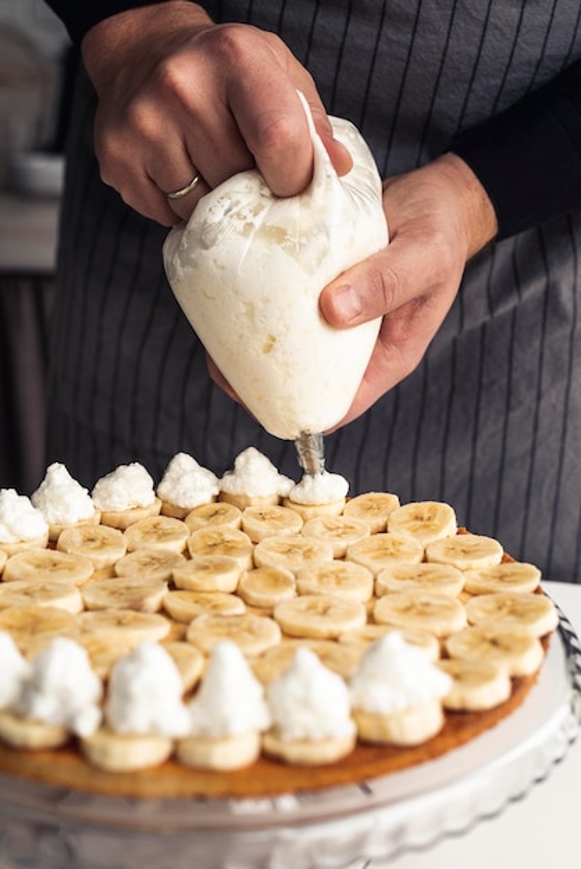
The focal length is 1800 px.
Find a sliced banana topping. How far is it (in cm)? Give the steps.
Position in the image: (498, 647)
Edge pixels: (446, 639), (542, 655)
Size in the image = √((542 − 446)² + (655 − 639)²) = 97 px
Real size ≈ 3.4 cm
Distance = focal length × real size ÷ size in the image = 1800 × 3.4 ÷ 97 = 63.1 cm
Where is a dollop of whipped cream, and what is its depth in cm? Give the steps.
Position in the image: (396, 678)
Edge pixels: (350, 680), (446, 673)
Size in the image = √((446 − 350)² + (680 − 673)²) = 96 px
Real size ≈ 3.1 cm
Distance = focal length × real size ÷ size in the image = 1800 × 3.1 ÷ 96 = 58.1 cm
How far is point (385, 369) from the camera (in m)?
0.797
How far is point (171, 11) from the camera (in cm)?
79.6
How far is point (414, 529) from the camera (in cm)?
73.9
